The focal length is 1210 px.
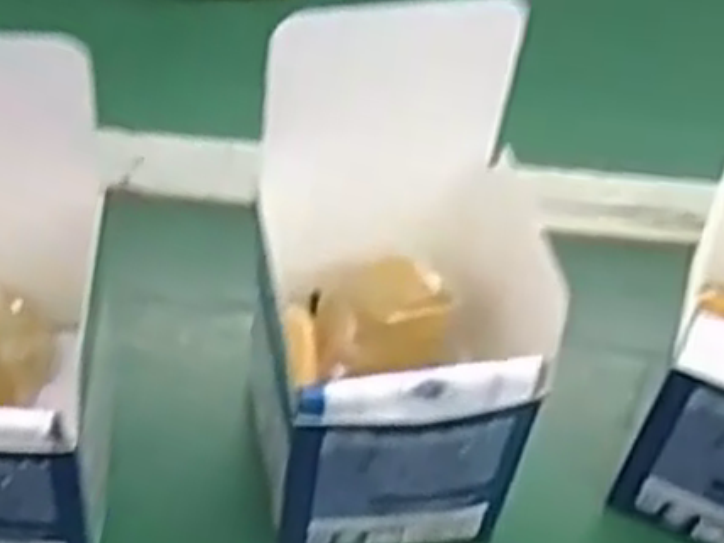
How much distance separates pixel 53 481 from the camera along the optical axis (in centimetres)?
37.5

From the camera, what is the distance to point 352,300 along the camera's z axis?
16.39 inches

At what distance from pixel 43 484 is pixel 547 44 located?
67.3cm

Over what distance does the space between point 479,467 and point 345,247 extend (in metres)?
0.085

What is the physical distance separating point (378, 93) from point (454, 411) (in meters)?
0.103

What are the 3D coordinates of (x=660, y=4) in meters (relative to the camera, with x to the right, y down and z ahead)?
(0.223, -0.203, 0.951)

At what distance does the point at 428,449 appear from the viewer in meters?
0.402

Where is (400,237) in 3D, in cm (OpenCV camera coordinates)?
(1.3, -1.2, 42.7)

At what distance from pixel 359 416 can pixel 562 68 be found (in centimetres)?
63.3

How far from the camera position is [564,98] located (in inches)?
38.32

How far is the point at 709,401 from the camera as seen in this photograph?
418 millimetres

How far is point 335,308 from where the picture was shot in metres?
0.415

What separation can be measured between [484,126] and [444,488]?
12.2cm

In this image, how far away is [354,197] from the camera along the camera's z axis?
0.410m

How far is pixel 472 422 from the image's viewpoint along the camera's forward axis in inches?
15.60

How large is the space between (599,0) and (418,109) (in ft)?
1.945

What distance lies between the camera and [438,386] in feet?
1.267

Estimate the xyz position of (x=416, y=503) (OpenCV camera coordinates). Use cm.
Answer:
(1.8, 7.9, 42.4)
